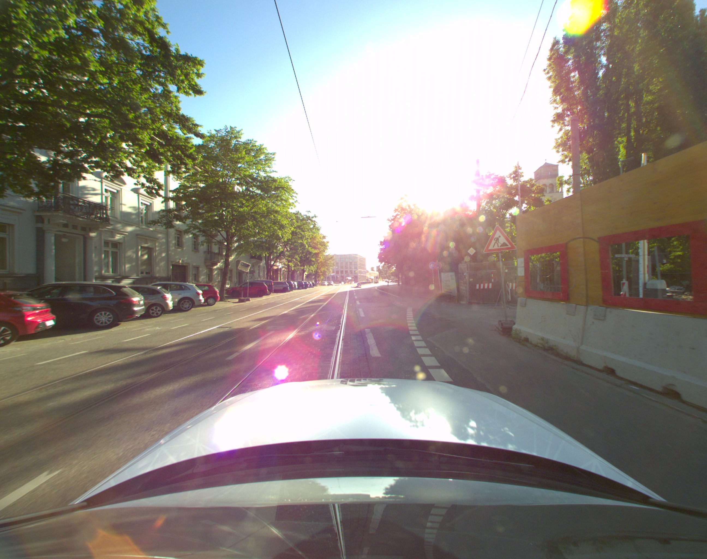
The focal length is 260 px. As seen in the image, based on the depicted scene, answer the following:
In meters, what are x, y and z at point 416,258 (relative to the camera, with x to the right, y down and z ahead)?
(7.08, -2.29, 31.99)

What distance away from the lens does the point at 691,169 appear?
3147 millimetres

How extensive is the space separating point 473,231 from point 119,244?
24196mm

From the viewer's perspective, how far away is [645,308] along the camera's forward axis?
3.73 metres

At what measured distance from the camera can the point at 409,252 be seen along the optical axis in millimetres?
34176

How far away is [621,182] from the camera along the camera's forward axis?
396 cm

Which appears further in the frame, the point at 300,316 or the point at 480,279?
the point at 480,279

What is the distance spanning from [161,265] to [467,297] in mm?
23550

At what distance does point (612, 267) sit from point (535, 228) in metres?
2.07

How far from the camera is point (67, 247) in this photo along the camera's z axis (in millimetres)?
15176

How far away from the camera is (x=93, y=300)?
964cm

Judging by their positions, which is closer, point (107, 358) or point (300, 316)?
point (107, 358)

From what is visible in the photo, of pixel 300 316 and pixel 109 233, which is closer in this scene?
pixel 300 316

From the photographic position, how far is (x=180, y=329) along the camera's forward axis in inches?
349

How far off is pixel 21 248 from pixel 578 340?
2127cm

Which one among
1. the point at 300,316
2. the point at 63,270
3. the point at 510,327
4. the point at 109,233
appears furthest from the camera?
the point at 109,233

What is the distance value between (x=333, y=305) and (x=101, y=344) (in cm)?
1046

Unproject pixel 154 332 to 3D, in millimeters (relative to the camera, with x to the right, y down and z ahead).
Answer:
(-6620, 1746, 8588)

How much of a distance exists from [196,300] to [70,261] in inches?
287

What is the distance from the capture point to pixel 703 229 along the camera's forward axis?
3074 mm

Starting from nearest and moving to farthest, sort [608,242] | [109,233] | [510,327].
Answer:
1. [608,242]
2. [510,327]
3. [109,233]

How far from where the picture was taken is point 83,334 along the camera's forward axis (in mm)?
8455

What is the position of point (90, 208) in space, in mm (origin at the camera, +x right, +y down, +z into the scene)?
(-15215, -3880, 15014)
